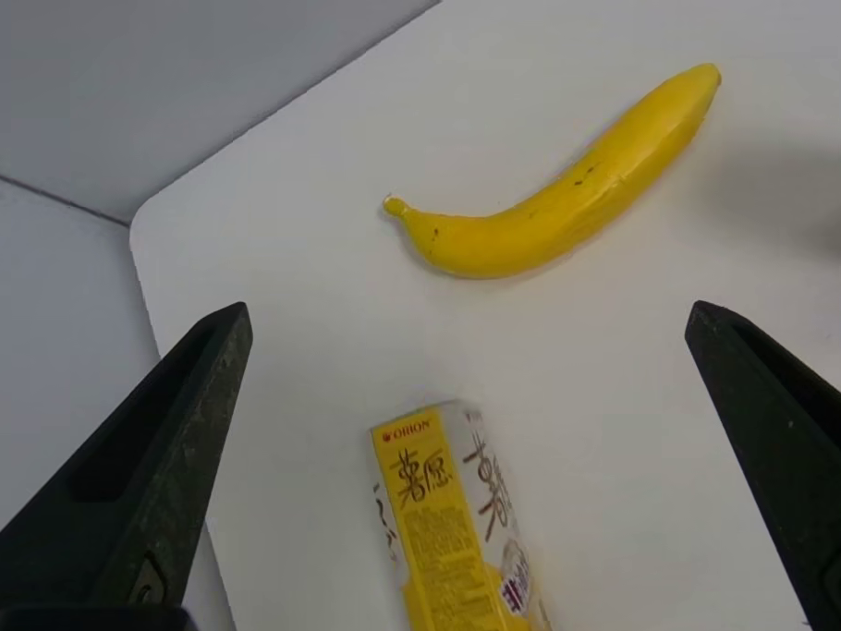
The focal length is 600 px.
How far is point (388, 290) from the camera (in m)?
0.40
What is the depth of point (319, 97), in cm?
45.1
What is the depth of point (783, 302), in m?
0.31
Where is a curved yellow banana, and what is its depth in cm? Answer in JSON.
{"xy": [496, 246], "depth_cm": 33.9}
